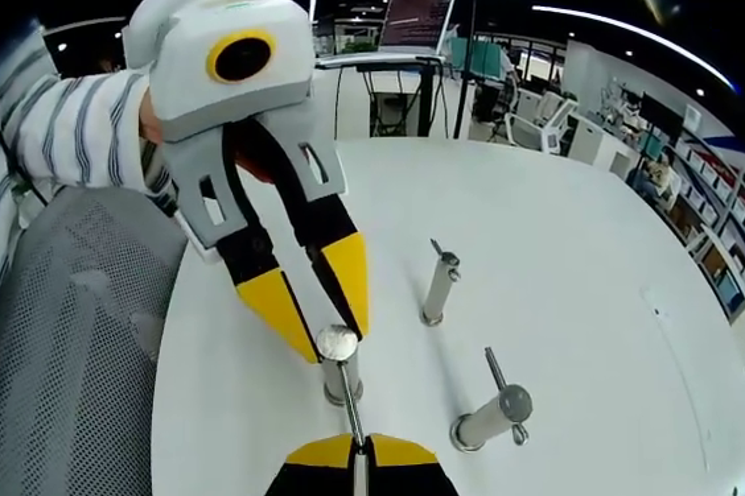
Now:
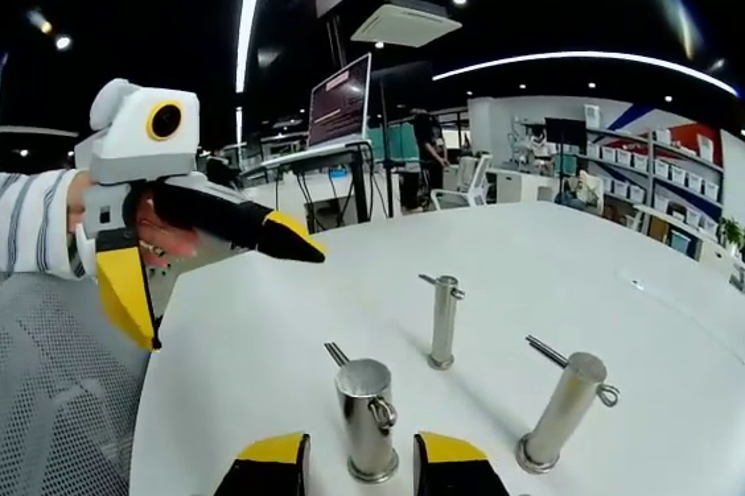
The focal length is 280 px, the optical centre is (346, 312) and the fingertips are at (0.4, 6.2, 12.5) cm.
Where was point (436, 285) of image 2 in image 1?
[439, 258]
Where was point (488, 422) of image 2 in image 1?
[443, 389]
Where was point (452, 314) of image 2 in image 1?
[446, 289]
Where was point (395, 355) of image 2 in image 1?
[395, 296]
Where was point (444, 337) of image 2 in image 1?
[435, 302]
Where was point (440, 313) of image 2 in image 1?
[436, 284]
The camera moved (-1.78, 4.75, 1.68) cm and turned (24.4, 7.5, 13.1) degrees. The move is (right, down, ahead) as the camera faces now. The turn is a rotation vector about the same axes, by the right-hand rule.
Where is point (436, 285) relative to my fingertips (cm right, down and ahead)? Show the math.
Match in image 1: (439, 258)
Lens distortion: small
Without the rotation = (439, 258) rotated by (-24.4, -7.5, -13.1) degrees = (399, 363)
Shift in y = 363 - 285 = 78 px
Pixels from centre = 363 - 312 = 51 px
Depth = (focal length * move down - pixels from centre * move ahead) / shift = (280 * 4.75 - 51 * 1.68) / 78 = (1330 - 85.68) / 78 = 1244.32 / 78 = 16.0 cm
Right of the camera ≈ 5.3 cm
Down from the camera ≈ -1.6 cm
Offset = (right, down, depth) - fingertips = (5.3, -1.6, 16.0) - (0.4, 6.2, 12.5) = (4.9, -7.8, 3.5) cm
Between the fingers? no
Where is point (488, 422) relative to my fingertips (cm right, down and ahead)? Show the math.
Match in image 1: (443, 389)
Lens distortion: too large to triangulate
Depth ≈ 13.9 cm
Right of the camera ≈ 8.2 cm
Down from the camera ≈ 6.4 cm
Offset = (right, down, depth) - fingertips = (8.2, 6.4, 13.9) - (0.4, 6.2, 12.5) = (7.8, 0.2, 1.4) cm
Between the fingers? no
